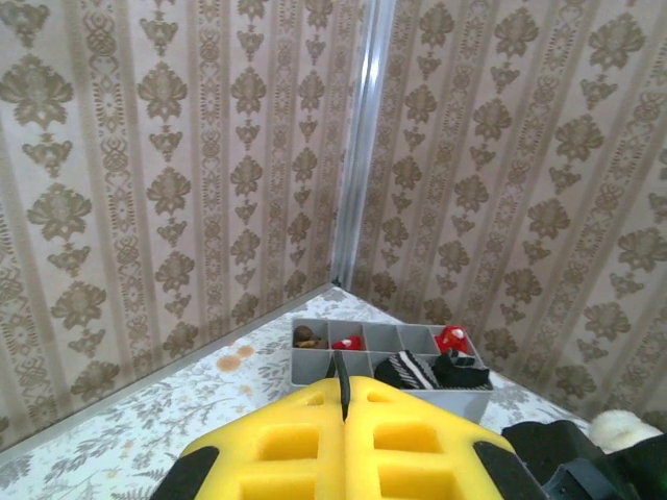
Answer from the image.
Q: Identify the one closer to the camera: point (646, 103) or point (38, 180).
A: point (38, 180)
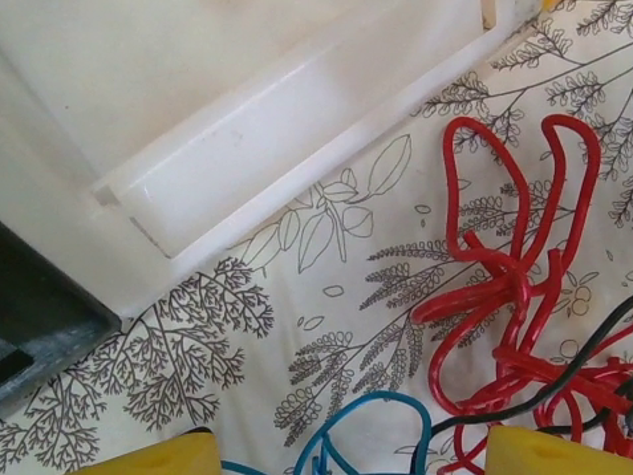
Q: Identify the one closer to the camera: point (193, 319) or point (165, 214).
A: point (165, 214)
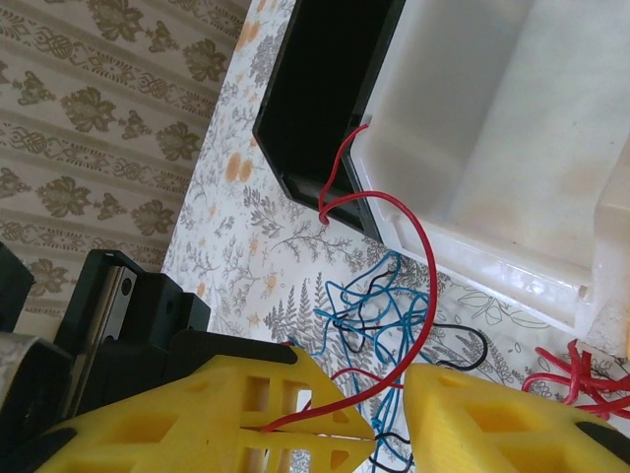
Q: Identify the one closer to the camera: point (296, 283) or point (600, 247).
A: point (600, 247)
